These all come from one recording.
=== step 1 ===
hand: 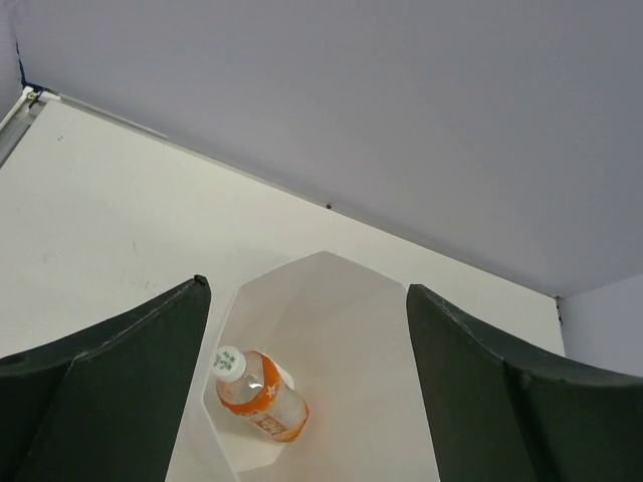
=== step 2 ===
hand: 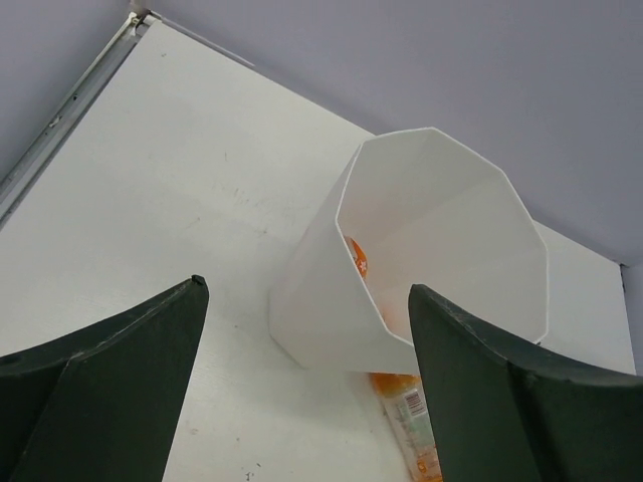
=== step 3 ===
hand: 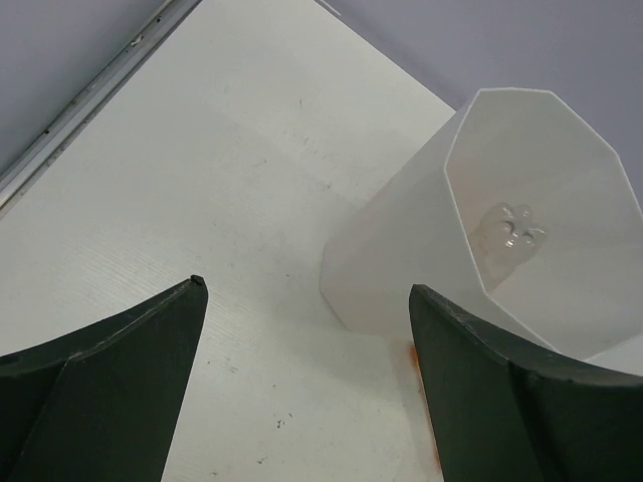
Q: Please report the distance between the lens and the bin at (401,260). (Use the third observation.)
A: 31.5 centimetres
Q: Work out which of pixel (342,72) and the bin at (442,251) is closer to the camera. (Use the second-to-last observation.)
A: The bin at (442,251)
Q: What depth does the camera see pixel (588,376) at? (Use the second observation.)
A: 6.6 centimetres
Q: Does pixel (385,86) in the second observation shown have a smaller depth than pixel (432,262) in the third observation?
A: Nope
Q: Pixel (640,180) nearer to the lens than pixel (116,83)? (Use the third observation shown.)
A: Nope
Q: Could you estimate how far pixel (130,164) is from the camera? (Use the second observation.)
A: 53.5 centimetres
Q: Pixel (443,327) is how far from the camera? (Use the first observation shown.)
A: 10.6 centimetres
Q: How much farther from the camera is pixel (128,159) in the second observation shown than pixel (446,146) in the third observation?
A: 27.0 centimetres
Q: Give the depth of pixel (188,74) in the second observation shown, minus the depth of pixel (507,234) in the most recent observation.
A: 19.6 centimetres
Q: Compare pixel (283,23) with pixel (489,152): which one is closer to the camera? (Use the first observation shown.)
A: Pixel (283,23)
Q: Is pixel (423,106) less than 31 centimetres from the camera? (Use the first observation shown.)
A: Nope
